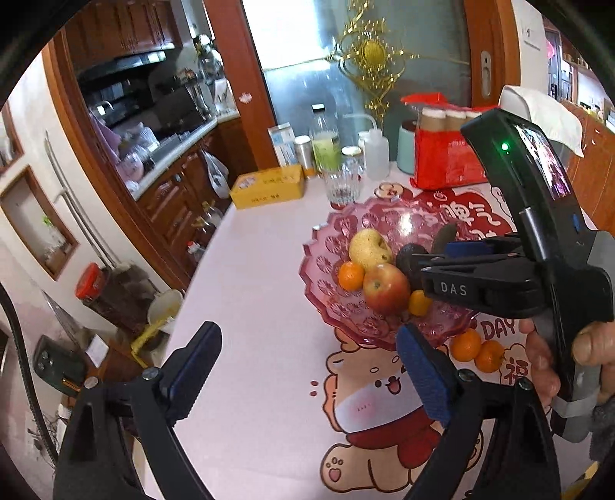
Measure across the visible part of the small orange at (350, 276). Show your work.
Actual span ≈ 4.0 cm
Edge pixels: (348, 290), (353, 263)
Span in pixels = sqrt((353 - 348)^2 + (290 - 263)^2) = 27 px
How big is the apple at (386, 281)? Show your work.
Actual span ≈ 6.8 cm
Edge pixels: (386, 263), (386, 315)
Span in pixels = 315 - 263 = 52 px
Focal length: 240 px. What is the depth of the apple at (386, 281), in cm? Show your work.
Distance = focal length * actual span / span in pixels = 240 * 6.8 / 52 = 31.4 cm
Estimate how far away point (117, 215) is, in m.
0.83
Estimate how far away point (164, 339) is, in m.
1.15
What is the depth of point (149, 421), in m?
0.05
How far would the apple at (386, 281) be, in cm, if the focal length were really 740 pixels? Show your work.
Distance = focal length * actual span / span in pixels = 740 * 6.8 / 52 = 96.8 cm
